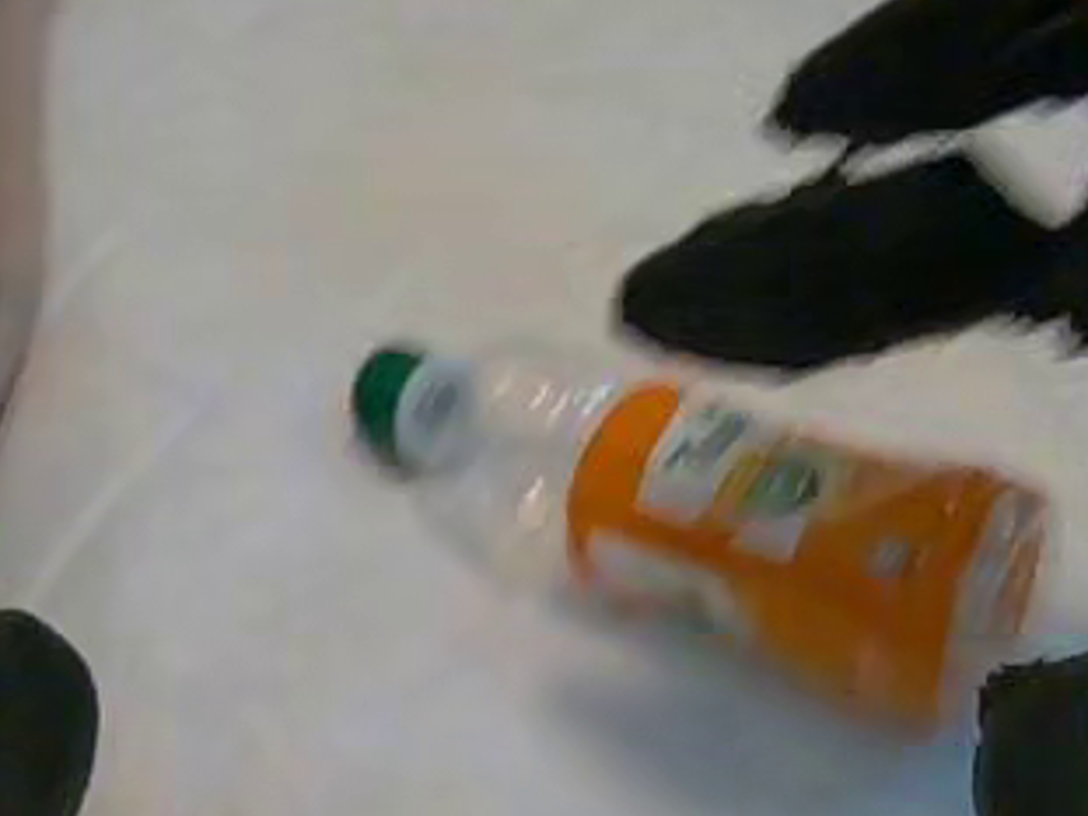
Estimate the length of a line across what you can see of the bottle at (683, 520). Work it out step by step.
Actual span ≈ 5.4 cm
Edges: (656, 615), (720, 396)
Span in the image = √((720 − 656)² + (615 − 396)²) = 228 px
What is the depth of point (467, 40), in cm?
56.8
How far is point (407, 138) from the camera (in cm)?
52.3
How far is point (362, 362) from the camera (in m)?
0.439
